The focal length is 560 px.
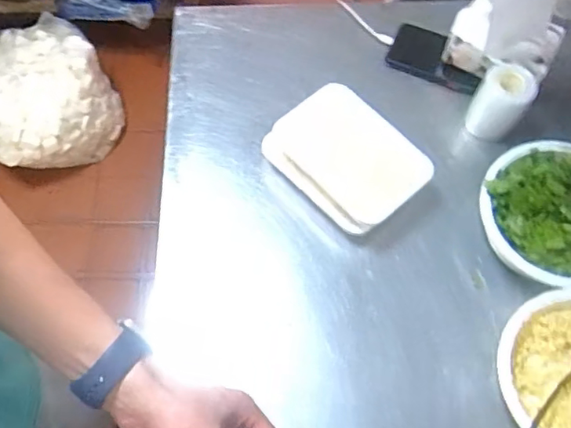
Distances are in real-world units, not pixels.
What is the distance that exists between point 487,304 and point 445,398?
0.385 feet

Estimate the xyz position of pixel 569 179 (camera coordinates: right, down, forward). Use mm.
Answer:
(306, -37, 627)

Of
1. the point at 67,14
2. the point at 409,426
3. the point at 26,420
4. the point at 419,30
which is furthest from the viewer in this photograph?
the point at 67,14

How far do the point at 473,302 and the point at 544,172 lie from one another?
160 mm

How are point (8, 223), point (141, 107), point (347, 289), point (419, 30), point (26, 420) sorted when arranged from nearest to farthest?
point (8, 223)
point (26, 420)
point (347, 289)
point (419, 30)
point (141, 107)

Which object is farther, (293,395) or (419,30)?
(419,30)

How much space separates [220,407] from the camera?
40.7cm

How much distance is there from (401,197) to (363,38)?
10.80 inches

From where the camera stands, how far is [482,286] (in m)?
0.647

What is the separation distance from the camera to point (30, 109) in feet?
4.611

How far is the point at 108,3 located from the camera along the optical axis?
1.540 m

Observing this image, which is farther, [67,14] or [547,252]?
[67,14]

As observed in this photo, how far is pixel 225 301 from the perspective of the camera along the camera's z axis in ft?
2.096

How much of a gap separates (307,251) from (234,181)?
125 mm

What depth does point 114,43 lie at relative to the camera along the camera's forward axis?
1790 millimetres

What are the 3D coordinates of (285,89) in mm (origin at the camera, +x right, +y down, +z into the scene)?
(-1, -167, 755)

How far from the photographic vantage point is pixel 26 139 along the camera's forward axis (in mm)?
1405

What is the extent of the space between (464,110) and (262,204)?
301 millimetres

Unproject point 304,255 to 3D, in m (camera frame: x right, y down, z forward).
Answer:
(0.022, 0.049, 0.654)

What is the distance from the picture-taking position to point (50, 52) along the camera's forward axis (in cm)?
147.5

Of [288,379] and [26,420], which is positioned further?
[288,379]

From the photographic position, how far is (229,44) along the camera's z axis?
0.787 meters

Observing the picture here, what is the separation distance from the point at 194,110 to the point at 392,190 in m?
0.282
